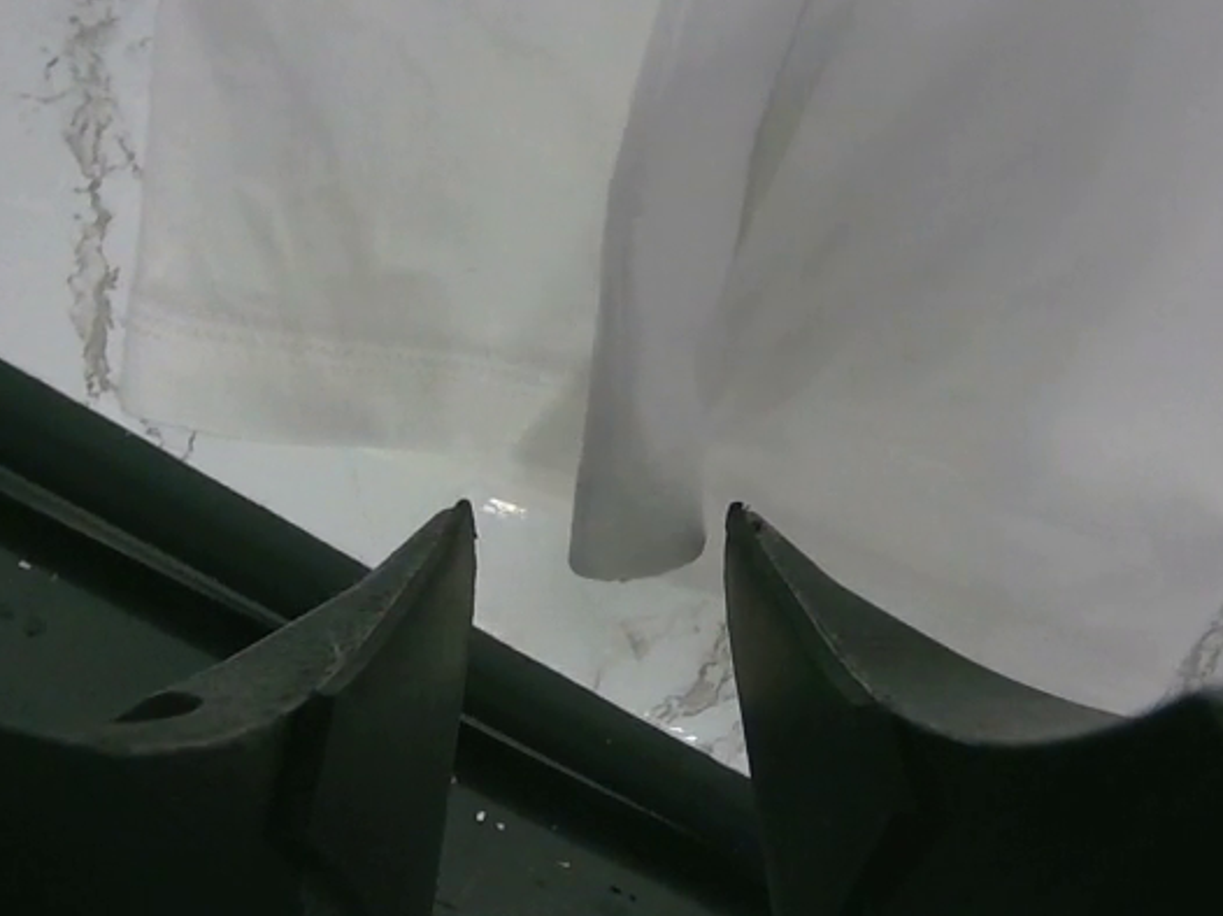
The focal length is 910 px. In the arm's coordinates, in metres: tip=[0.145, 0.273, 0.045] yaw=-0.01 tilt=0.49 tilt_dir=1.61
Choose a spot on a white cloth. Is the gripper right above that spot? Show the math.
White cloth: at (963, 136)
Going straight down, the gripper lands at: (603, 447)
Gap right in the picture: about 0.062 m
Gap up in the picture: about 0.060 m
Picture right, in the arm's axes = (cos(yaw), sin(yaw)) = (cos(-0.01), sin(-0.01)) = (1.000, -0.010)
Picture up, in the arm's axes = (-sin(yaw), cos(yaw)) = (0.010, 1.000)
Move = gap right * picture right + gap up * picture up = 0.062 * (1.000, -0.010) + 0.060 * (0.010, 1.000) = (0.063, 0.059) m
New position = tip + move = (0.145, 0.273) + (0.063, 0.059) = (0.208, 0.332) m
Distance to move = sqrt(0.063^2 + 0.059^2) = 0.086 m
Lined up (within 0.02 m)? 0.086 >= 0.02, so no
